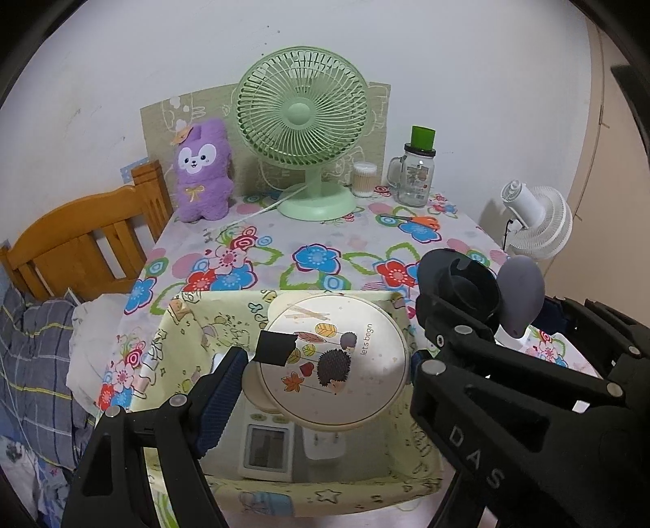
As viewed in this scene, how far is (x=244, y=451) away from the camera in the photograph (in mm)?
160

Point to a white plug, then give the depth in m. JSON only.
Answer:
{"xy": [325, 443], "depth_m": 0.140}

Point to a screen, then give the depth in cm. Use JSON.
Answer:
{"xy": [266, 447], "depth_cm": 16.6}

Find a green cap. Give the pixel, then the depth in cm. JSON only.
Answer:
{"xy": [423, 138], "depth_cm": 43.4}

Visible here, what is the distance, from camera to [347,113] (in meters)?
0.31

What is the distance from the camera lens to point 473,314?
115 millimetres

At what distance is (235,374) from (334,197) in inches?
18.37

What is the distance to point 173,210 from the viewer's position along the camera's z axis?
531 millimetres

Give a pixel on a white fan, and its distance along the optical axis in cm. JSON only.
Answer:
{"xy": [536, 219], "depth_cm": 57.3}

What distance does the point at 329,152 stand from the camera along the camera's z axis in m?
0.37

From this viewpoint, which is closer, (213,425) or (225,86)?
(213,425)

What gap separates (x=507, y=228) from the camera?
2.082 ft

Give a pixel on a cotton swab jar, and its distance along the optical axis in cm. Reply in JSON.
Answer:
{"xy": [364, 178], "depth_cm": 53.5}

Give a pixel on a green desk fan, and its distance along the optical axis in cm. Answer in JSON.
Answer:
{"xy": [303, 121], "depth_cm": 30.6}

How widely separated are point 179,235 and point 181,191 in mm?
97

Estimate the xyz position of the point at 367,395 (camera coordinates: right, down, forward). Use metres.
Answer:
(0.017, 0.049, 0.100)

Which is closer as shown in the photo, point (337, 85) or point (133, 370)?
point (133, 370)

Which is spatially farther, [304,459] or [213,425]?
[304,459]

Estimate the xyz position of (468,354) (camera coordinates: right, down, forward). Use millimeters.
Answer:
(48, 24, 72)

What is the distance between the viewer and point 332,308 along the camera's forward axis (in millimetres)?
130

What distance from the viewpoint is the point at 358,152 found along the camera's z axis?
0.56m

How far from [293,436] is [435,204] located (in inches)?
23.03

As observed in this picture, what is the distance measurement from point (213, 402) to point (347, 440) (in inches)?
6.48
